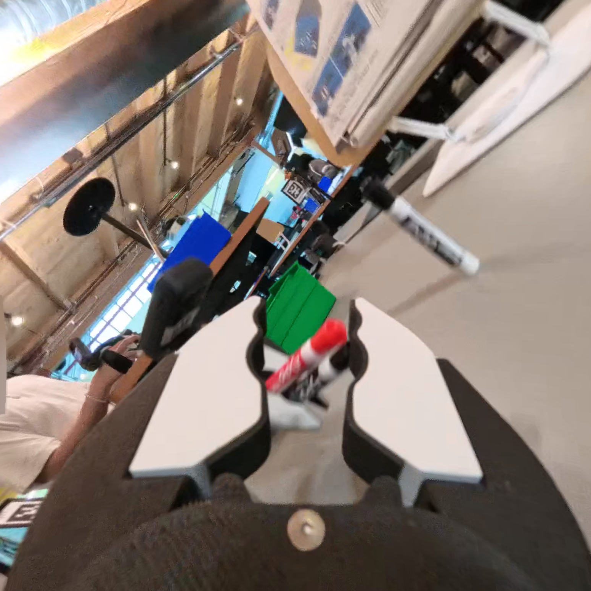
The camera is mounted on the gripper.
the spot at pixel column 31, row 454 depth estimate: 81.0 centimeters.
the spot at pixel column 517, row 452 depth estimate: 6.3 centimeters.
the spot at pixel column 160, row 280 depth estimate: 22.8 centimeters.
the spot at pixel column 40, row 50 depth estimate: 231.0 centimeters.
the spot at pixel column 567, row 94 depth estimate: 30.5 centimeters.
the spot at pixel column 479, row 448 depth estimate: 6.4 centimeters.
